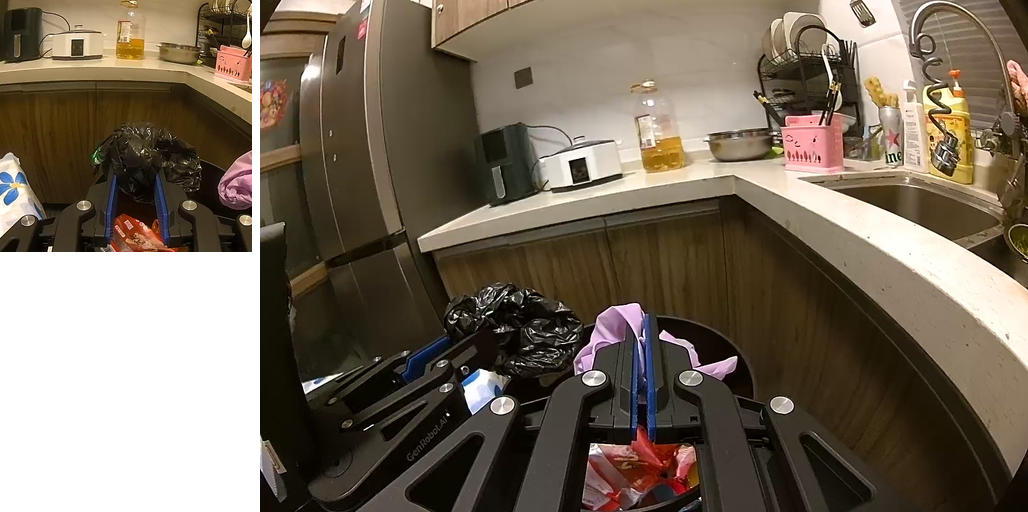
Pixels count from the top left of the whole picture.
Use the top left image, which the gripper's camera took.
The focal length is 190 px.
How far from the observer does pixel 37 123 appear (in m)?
0.692

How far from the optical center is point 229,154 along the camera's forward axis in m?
0.466

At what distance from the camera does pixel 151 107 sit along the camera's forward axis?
0.741 m

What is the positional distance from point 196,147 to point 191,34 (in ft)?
2.931

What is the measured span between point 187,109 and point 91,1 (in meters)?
0.881

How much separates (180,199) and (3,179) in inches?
14.77

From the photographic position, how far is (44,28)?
0.982 metres

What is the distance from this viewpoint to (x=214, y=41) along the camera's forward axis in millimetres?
680

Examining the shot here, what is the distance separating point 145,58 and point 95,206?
1.116 metres

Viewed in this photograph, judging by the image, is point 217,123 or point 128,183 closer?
point 128,183

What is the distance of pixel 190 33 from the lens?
1142mm

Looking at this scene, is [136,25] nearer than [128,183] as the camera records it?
No

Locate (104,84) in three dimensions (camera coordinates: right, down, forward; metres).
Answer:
(-0.079, -0.152, 0.674)

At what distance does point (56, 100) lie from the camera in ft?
2.190

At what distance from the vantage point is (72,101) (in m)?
0.680

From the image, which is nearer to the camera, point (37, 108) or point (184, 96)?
point (37, 108)

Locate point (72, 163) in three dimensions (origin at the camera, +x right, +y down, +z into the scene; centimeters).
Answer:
(-23.4, 16.6, 79.4)
